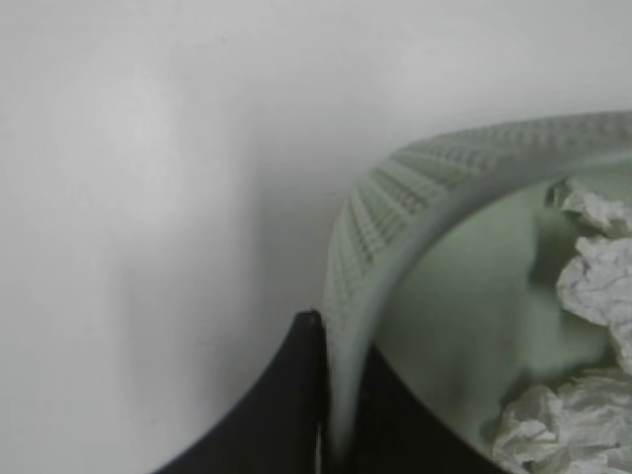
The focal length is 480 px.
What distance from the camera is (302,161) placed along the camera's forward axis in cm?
18.5

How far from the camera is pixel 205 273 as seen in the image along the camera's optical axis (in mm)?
190

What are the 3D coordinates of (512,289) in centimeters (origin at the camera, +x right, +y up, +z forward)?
(6.6, -2.3, 16.5)

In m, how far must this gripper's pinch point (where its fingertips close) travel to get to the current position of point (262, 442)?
0.05

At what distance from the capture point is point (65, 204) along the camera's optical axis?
0.590ft

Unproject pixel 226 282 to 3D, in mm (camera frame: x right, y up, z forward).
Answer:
(-36, -24, 191)

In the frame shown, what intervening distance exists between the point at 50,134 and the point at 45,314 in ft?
0.22

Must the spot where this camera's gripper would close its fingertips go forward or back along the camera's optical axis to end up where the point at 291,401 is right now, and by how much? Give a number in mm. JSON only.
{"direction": "back", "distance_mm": 41}

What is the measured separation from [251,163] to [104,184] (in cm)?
5.4

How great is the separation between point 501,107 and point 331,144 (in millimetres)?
67

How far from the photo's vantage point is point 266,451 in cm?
6.5

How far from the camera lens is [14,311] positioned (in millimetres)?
185

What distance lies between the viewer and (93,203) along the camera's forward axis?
18.1cm

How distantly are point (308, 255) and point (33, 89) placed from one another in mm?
115

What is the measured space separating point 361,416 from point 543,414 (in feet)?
0.39

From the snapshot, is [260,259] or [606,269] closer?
[606,269]

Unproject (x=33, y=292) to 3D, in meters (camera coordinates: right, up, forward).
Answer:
(-0.108, -0.026, 0.185)

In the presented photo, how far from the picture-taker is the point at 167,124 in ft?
0.58

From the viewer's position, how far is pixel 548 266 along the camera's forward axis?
0.17 meters

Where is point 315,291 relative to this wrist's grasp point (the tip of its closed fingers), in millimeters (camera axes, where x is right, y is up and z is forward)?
(-4, 5, 74)

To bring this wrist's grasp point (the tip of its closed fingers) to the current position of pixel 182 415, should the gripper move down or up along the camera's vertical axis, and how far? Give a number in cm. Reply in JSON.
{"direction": "down", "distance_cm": 4.6}

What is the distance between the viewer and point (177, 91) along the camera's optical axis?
17.6cm

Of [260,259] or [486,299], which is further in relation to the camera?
[260,259]

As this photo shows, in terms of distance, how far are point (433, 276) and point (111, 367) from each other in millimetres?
130
